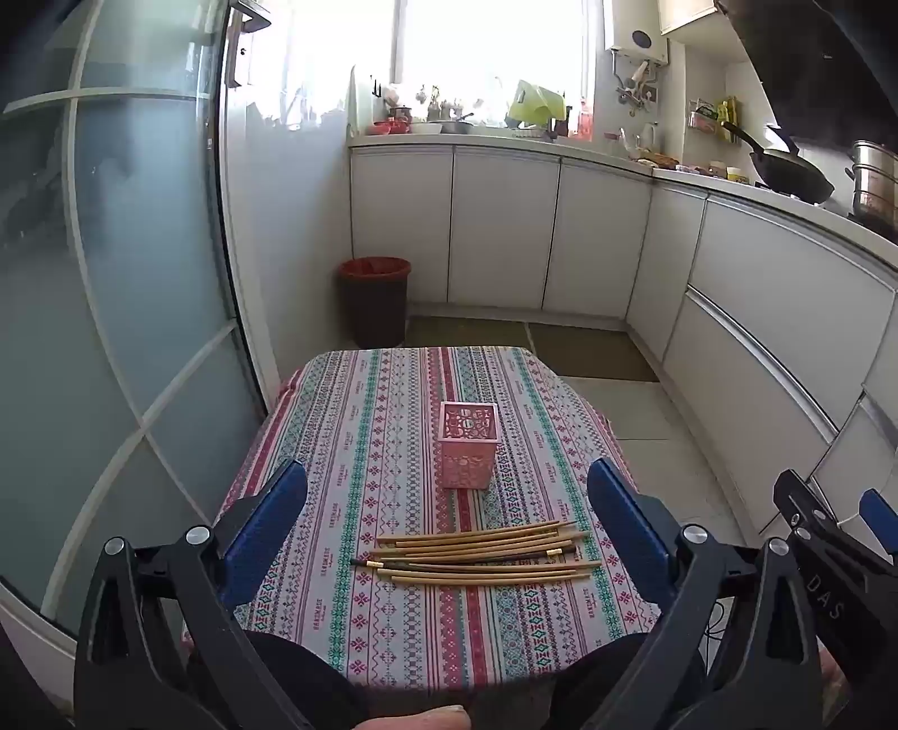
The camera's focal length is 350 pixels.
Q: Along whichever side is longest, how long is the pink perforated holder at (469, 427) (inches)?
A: It comes to about 4.7 inches.
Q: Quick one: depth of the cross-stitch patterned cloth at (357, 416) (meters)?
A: I'd say 0.588 meters.
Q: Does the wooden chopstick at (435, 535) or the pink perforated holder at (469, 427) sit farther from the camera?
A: The pink perforated holder is further away.
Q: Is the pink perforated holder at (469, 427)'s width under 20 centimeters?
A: Yes
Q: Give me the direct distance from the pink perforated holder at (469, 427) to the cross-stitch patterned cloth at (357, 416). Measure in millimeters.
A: Somewhere around 217 millimeters.
